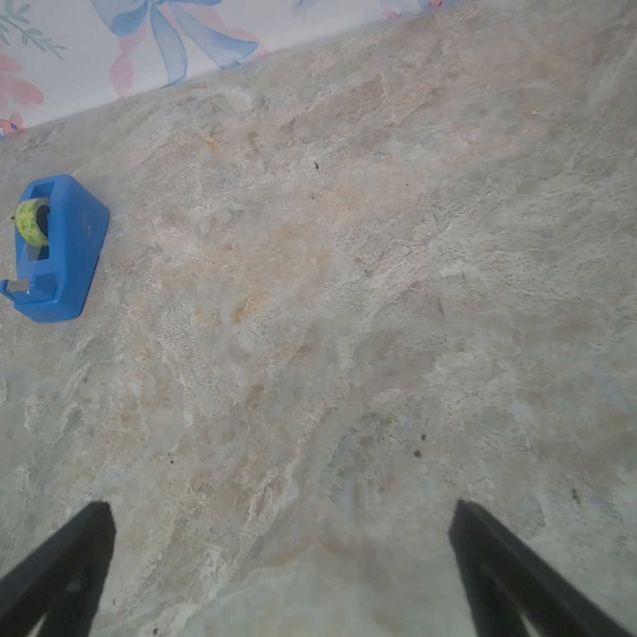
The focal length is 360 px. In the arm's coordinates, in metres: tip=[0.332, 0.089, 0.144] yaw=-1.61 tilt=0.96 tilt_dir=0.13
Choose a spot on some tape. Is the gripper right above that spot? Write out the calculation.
Tape: at (32, 211)
Going straight down, the gripper lands at: (341, 518)
Error right in the image: about -0.236 m
Error up in the image: about 0.209 m
Image right, in the arm's axes = (cos(yaw), sin(yaw)) = (cos(-1.61), sin(-1.61)) = (-0.039, -0.999)
Image up, in the arm's axes = (-sin(yaw), cos(yaw)) = (0.999, -0.039)
Move = error right * image right + error up * image up = -0.236 * (-0.039, -0.999) + 0.209 * (0.999, -0.039) = (0.218, 0.228) m
New position = tip + move = (0.332, 0.089) + (0.218, 0.228) = (0.550, 0.317) m
Distance to move = sqrt(0.218^2 + 0.228^2) = 0.315 m
Lined up (within 0.02 m)? 0.315 >= 0.02, so no
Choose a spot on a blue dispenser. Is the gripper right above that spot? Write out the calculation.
Blue dispenser: at (46, 293)
Going straight down, the gripper lands at: (341, 518)
Error right in the image: about -0.227 m
Error up in the image: about 0.150 m
Image right, in the arm's axes = (cos(yaw), sin(yaw)) = (cos(-1.61), sin(-1.61)) = (-0.039, -0.999)
Image up, in the arm's axes = (-sin(yaw), cos(yaw)) = (0.999, -0.039)
Move = error right * image right + error up * image up = -0.227 * (-0.039, -0.999) + 0.150 * (0.999, -0.039) = (0.159, 0.221) m
New position = tip + move = (0.332, 0.089) + (0.159, 0.221) = (0.491, 0.310) m
Distance to move = sqrt(0.159^2 + 0.221^2) = 0.272 m
Lined up (within 0.02 m)? 0.272 >= 0.02, so no
